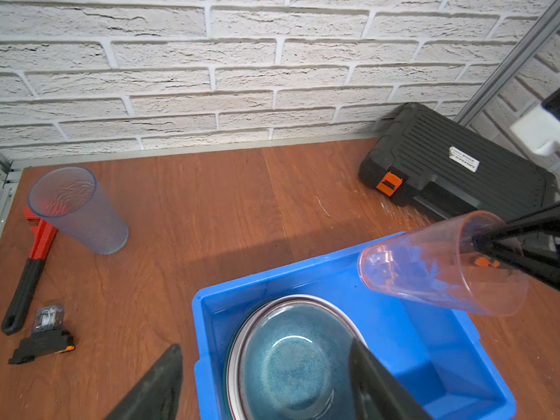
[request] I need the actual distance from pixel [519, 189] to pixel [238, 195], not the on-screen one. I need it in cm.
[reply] 60.4 cm
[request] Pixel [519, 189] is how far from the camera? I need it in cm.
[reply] 53.8 cm
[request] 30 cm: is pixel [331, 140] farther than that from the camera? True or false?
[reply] True
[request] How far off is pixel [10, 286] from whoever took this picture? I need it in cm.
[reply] 35.9 cm
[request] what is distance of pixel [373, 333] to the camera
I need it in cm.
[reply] 40.7 cm
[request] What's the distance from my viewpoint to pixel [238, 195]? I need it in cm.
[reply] 51.7 cm
